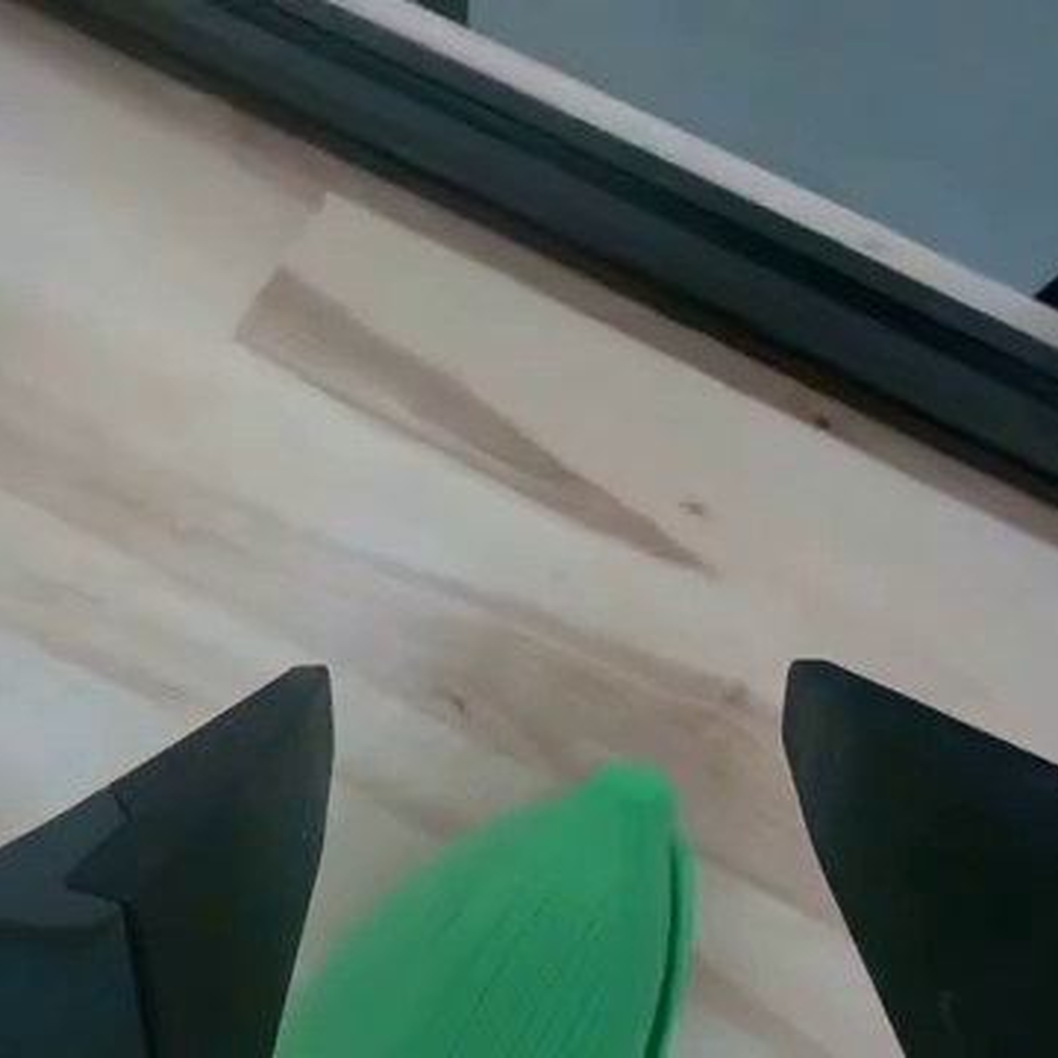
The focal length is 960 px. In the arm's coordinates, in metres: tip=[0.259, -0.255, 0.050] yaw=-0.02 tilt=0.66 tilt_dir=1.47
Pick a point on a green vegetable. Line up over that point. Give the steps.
Green vegetable: pixel (512, 918)
Going straight down, the gripper lands at: (504, 746)
Gap right in the image ~ -0.002 m
Gap up in the image ~ -0.026 m
Image right, in the arm's axes = (cos(yaw), sin(yaw)) = (cos(-0.02), sin(-0.02)) = (1.000, -0.020)
Image up, in the arm's axes = (-sin(yaw), cos(yaw)) = (0.020, 1.000)
Move = gap right * image right + gap up * image up = -0.002 * (1.000, -0.020) + (-0.026) * (0.020, 1.000) = (-0.003, -0.026) m
Target = tip + move = (0.259, -0.255) + (-0.003, -0.026) = (0.256, -0.281) m
Length of the move = sqrt((-0.003)**2 + (-0.026)**2) = 0.026 m
Lined up to begin with (within 0.02 m)? 0.026 >= 0.02, so no
